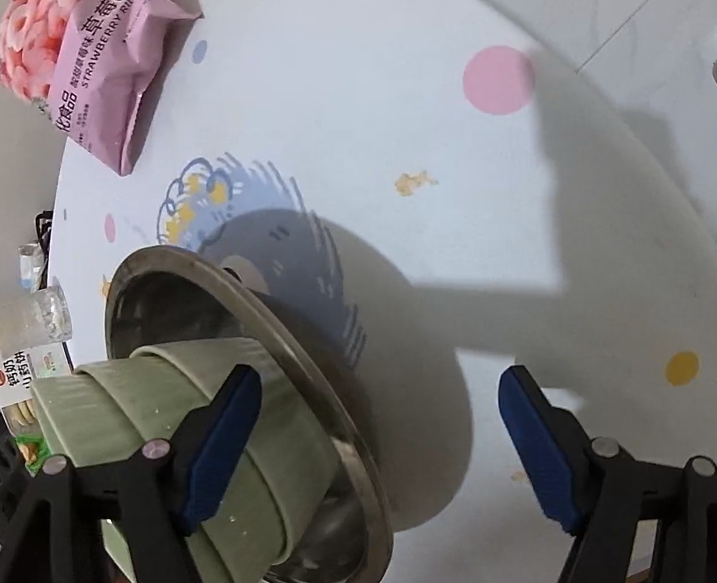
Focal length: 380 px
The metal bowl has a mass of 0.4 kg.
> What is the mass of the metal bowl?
0.4 kg
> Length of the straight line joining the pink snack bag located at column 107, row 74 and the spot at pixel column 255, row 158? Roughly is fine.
11 centimetres
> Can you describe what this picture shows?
A gripper with blue-padded fingers is over a white table with printed decorations, where stacked pale green bowls or cups sit in a metal bowl and a pink strawberry snack packet lies nearby.
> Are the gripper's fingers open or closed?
Open
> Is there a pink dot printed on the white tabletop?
Yes, there is.
